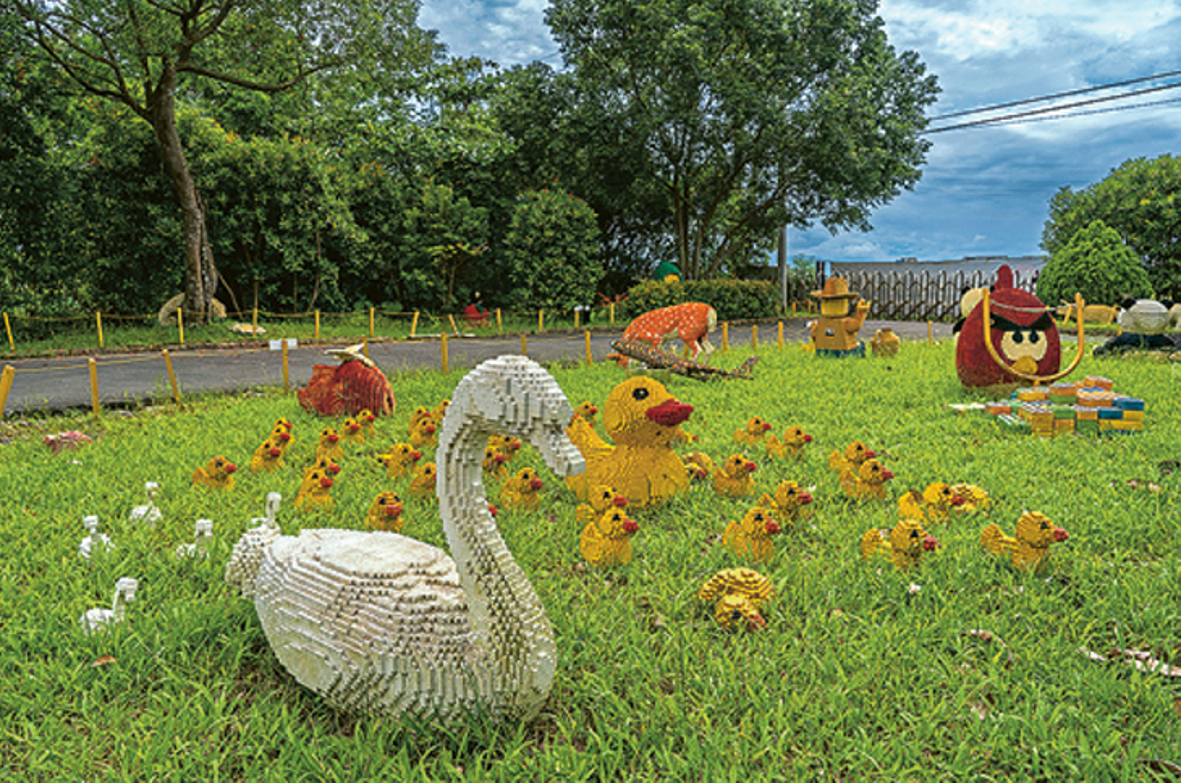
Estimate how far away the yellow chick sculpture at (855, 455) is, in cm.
397.5
